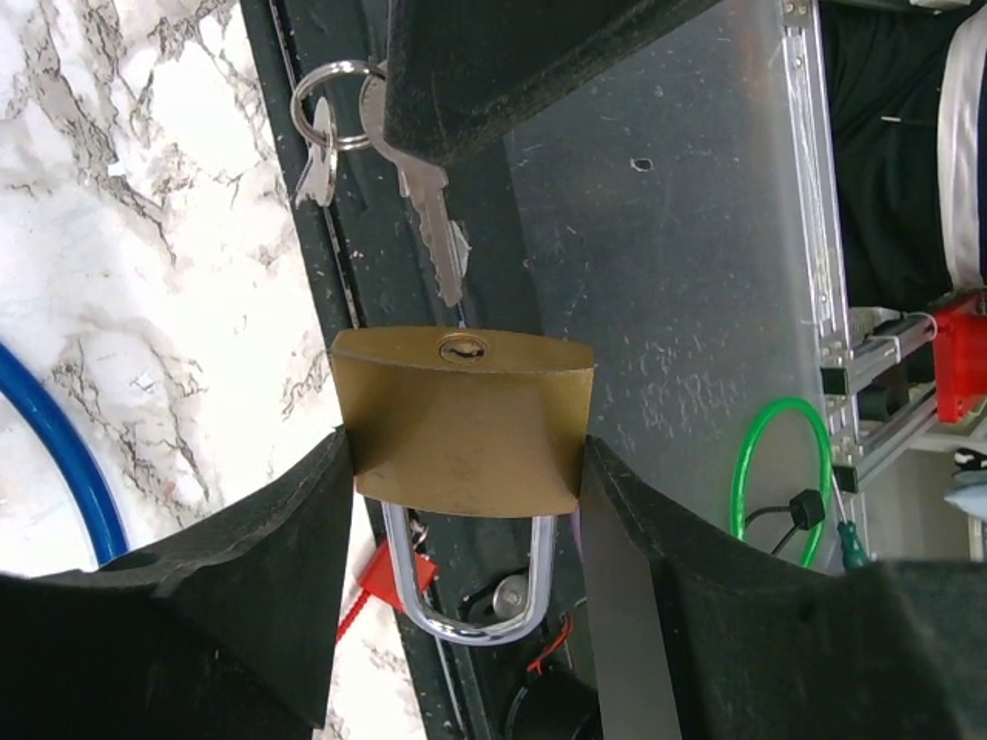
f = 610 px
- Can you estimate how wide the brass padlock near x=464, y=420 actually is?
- 2.1 inches, roughly.
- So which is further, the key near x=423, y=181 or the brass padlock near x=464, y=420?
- The brass padlock lies farther out.
